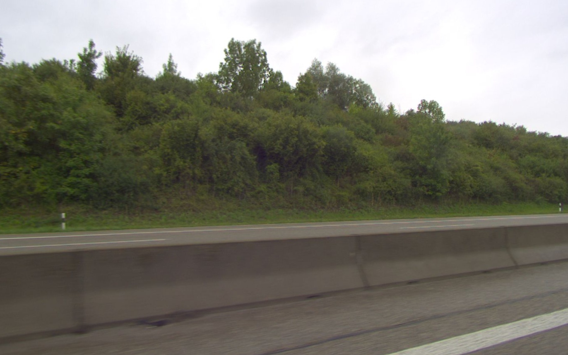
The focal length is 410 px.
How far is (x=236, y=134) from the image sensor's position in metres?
33.7

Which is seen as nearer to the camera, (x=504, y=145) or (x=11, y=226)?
(x=11, y=226)

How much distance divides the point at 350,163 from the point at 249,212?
597 inches

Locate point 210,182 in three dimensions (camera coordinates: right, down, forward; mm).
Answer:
(-5795, 388, 31364)

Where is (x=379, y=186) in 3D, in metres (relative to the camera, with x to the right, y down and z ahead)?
(8.88, 0.82, 39.04)

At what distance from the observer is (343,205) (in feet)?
116

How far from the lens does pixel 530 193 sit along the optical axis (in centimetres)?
5323

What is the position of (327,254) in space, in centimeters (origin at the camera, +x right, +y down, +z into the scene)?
(63, 109, 604)

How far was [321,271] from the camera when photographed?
591 centimetres

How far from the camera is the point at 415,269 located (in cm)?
688

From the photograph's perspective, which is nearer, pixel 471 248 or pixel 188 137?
pixel 471 248

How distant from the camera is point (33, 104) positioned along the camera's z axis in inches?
999

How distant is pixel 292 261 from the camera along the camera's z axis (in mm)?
5676

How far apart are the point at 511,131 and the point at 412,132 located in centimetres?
2610

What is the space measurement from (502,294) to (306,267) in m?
2.87

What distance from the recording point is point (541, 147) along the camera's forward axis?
6624 centimetres

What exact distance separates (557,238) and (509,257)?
7.27 feet

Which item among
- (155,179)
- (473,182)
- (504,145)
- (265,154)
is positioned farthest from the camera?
(504,145)

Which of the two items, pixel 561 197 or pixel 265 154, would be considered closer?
pixel 265 154

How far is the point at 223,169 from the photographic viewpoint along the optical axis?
31417mm

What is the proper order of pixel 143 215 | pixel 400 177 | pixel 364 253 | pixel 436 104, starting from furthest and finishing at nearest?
pixel 436 104 > pixel 400 177 > pixel 143 215 > pixel 364 253

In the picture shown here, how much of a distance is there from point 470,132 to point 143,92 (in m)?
51.7

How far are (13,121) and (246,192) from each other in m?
16.5
